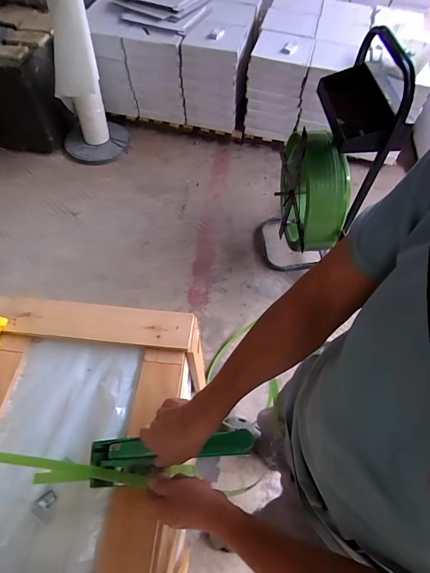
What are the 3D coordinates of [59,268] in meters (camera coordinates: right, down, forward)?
(-0.818, -0.095, 1.776)

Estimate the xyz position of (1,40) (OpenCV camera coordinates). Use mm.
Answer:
(-1308, -1511, 2067)

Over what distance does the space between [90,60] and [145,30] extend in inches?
15.45

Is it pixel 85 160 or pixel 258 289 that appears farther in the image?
pixel 85 160

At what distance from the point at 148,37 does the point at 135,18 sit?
0.23 metres

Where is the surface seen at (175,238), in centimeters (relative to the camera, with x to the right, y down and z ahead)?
(-22.4, -27.1, 190.9)

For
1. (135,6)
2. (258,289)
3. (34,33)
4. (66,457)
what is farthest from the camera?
(135,6)

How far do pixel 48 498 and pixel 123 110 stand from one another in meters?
2.40

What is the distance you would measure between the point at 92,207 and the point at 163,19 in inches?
48.65

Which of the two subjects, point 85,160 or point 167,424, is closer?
point 167,424

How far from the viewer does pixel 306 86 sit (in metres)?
2.00

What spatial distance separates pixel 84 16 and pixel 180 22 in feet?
1.87

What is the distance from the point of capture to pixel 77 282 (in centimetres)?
174.5

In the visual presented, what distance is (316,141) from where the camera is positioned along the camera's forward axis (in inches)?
53.79

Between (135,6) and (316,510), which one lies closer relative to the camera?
(316,510)

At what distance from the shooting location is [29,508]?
1.817 ft

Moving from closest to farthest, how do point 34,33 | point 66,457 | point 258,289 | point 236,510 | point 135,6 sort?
point 236,510, point 66,457, point 258,289, point 34,33, point 135,6

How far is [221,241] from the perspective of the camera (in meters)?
1.92

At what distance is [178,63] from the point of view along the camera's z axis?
2067 mm

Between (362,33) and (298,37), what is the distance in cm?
49.2

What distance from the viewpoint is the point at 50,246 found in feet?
5.93

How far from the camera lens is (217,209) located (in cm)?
207.7

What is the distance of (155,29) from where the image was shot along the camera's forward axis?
2.04 meters
